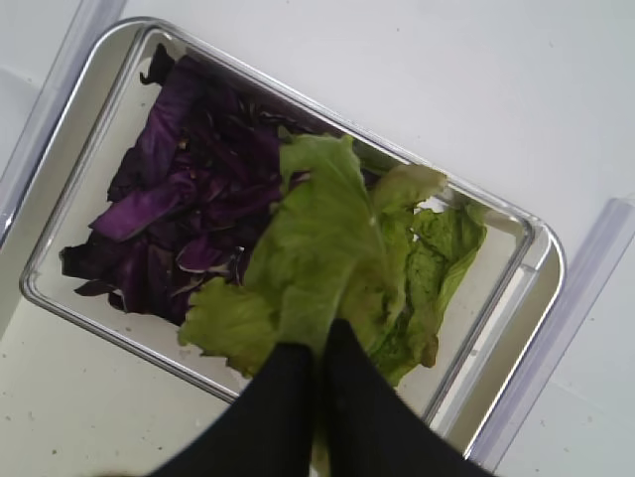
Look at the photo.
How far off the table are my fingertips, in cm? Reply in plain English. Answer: To bring its tips level with the table, the hand must descend 14.4 centimeters.
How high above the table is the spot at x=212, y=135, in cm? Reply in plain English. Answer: The spot at x=212, y=135 is 2.5 centimeters above the table.
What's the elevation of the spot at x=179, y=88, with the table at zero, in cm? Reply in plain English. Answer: Measured up from the table, the spot at x=179, y=88 is at 2.3 centimeters.
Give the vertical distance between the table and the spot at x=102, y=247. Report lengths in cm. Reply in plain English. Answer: Relative to the table, the height of the spot at x=102, y=247 is 2.0 centimeters.
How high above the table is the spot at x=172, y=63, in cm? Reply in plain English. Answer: The spot at x=172, y=63 is 1.9 centimeters above the table.
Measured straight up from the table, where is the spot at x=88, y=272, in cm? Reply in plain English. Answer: Relative to the table, the height of the spot at x=88, y=272 is 2.4 centimeters.
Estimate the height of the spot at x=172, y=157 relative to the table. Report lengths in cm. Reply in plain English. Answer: Relative to the table, the height of the spot at x=172, y=157 is 1.9 centimeters.
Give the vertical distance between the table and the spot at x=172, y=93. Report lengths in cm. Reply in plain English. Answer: Measured up from the table, the spot at x=172, y=93 is at 2.2 centimeters.
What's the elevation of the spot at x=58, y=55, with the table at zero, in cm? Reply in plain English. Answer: Measured up from the table, the spot at x=58, y=55 is at 0.0 centimeters.
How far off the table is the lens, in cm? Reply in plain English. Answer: The lens's height over the table is 26.0 centimeters.
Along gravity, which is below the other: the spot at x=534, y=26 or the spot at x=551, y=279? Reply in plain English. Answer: Of the spot at x=534, y=26 and the spot at x=551, y=279, the spot at x=534, y=26 is lower.
